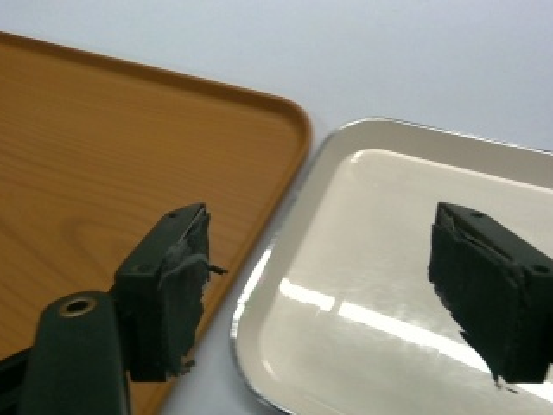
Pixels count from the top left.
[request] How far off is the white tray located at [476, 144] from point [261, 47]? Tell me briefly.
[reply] distance from point [261, 47] to the white tray located at [476, 144] is roughly 17.4cm
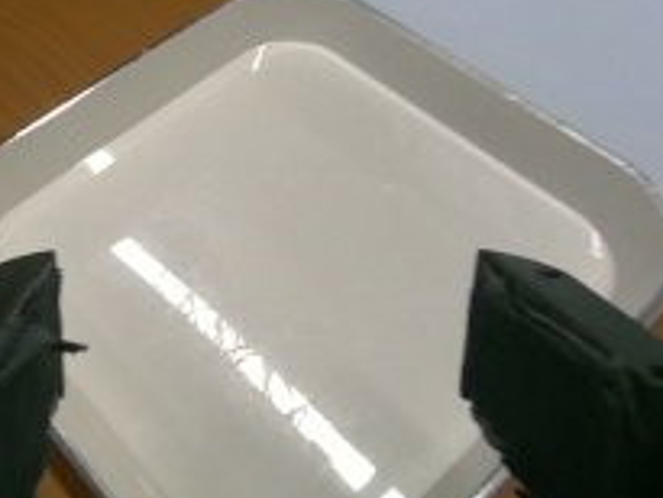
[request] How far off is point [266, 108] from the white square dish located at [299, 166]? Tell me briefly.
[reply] distance from the white square dish located at [299, 166] to point [266, 108] is roughly 2.6cm
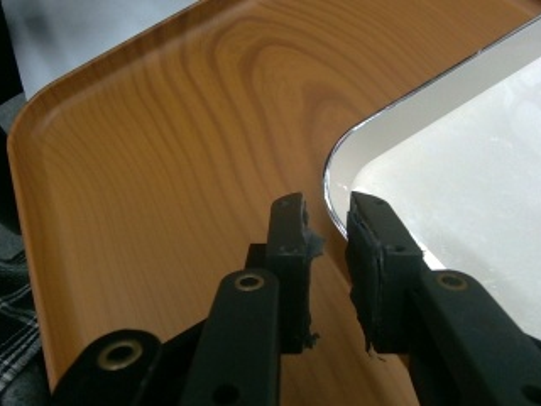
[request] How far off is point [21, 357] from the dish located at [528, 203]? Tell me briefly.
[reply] distance from the dish located at [528, 203] to point [21, 357] is roughly 25.6cm
